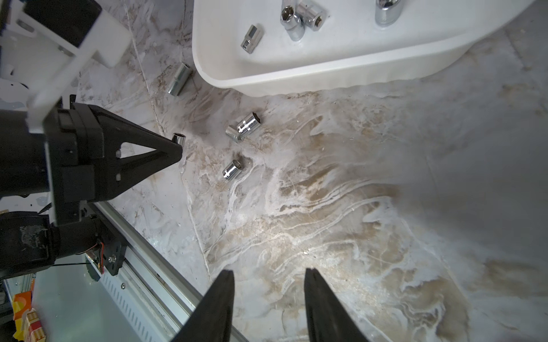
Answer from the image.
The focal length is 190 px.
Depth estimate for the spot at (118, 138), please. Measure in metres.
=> 0.156
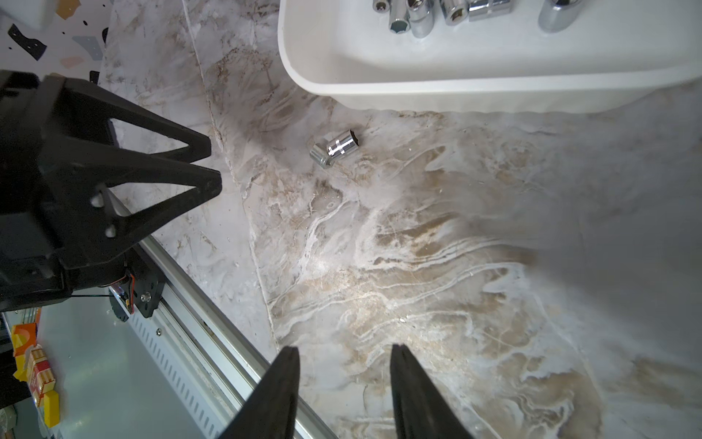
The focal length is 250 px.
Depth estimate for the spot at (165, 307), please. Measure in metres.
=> 0.353
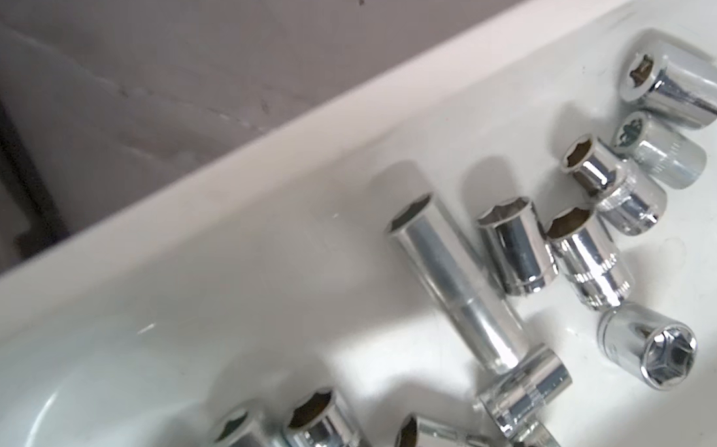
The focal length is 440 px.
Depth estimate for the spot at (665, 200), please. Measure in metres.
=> 0.110
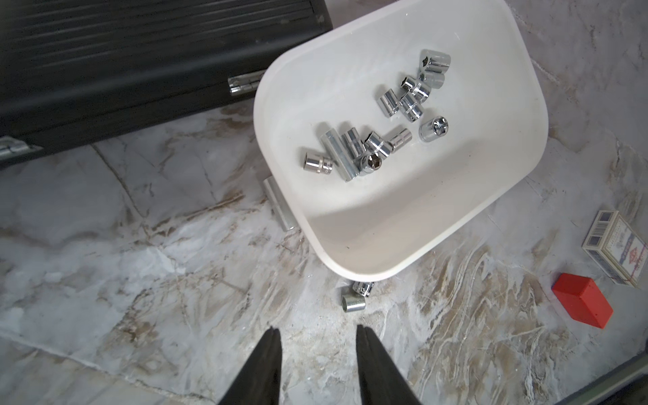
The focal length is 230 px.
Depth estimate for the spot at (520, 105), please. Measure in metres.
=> 0.214
